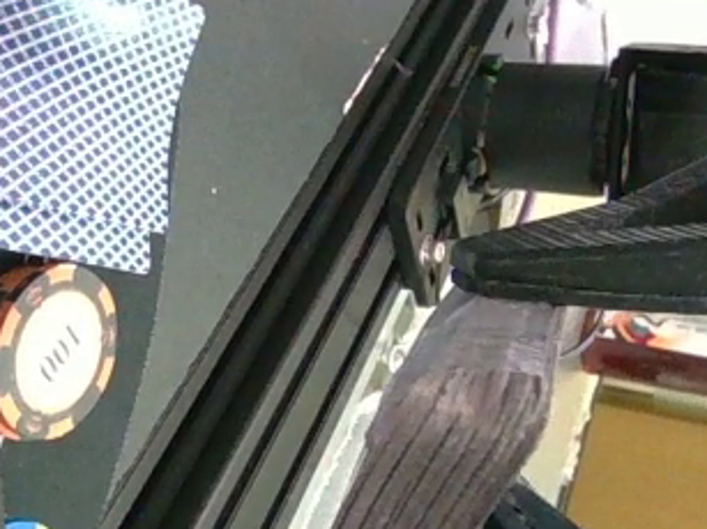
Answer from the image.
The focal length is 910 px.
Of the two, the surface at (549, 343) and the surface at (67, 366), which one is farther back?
The surface at (67, 366)
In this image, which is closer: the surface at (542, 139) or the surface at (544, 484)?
The surface at (542, 139)
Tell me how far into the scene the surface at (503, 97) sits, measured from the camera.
About 17.1 inches
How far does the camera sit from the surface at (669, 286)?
About 4.6 inches
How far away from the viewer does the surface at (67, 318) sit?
About 7.8 inches
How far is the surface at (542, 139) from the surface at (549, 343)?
About 13.4 inches
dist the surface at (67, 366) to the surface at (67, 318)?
About 0.4 inches
